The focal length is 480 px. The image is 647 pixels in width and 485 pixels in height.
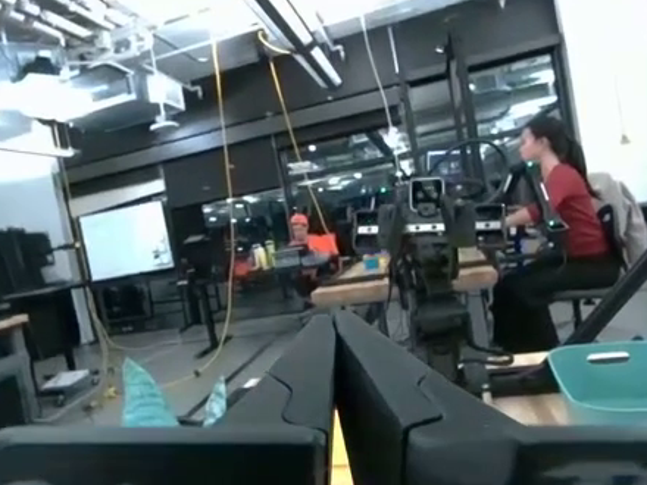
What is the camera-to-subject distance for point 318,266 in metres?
4.05

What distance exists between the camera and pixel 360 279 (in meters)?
2.19

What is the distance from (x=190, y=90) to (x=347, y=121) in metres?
1.73

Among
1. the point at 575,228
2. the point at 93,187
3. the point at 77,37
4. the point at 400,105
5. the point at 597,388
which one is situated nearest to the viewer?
the point at 597,388

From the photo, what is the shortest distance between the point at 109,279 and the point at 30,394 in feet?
4.38

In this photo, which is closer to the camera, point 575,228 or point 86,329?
point 575,228

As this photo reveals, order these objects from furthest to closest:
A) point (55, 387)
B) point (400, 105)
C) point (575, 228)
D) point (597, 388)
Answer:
point (400, 105) → point (55, 387) → point (575, 228) → point (597, 388)

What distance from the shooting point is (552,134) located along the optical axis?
2143 mm

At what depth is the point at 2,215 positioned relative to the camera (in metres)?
4.37

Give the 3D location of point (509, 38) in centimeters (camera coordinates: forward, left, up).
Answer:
(449.3, -168.4, 185.5)

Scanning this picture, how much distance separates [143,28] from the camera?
3988 millimetres

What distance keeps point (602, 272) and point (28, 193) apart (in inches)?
197.62

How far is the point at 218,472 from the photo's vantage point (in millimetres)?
35

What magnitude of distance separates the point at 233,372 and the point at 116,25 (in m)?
2.98

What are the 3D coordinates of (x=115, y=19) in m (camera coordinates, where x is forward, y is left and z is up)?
(3.716, 1.674, 1.793)

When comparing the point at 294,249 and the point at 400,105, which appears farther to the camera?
the point at 400,105

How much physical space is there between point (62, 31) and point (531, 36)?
4022 millimetres

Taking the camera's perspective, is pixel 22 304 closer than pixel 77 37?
Yes

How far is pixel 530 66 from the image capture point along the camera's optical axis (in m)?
4.46

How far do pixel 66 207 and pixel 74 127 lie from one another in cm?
92.7

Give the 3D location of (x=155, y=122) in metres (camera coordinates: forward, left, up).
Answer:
(5.059, 1.831, 1.302)

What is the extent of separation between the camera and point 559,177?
6.975 ft

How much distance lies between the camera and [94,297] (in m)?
5.05
